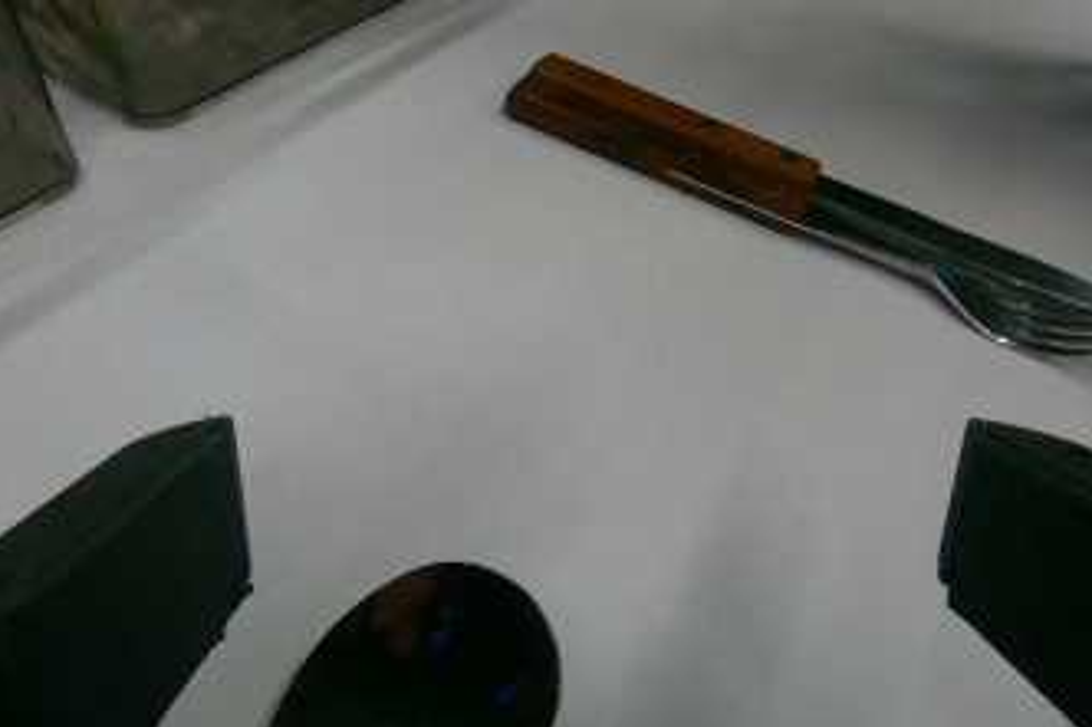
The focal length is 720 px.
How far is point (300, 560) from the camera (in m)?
0.131
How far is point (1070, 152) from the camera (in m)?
0.263
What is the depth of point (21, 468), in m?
0.136
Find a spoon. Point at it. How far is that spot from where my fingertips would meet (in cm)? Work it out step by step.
Where the fingertips would meet: at (590, 442), depth ~ 11.4 cm
Spoon: at (419, 699), depth ~ 10.3 cm
Ahead = object depth - fingertip depth = 10.3 - 11.4 = -1.1 cm
Right of the fingertips ~ -2.6 cm
Down from the fingertips ~ 3.7 cm
Distance = sqrt(ahead**2 + right**2 + down**2) = sqrt((-1.1)**2 + (-2.6)**2 + 3.7**2) = 4.7 cm
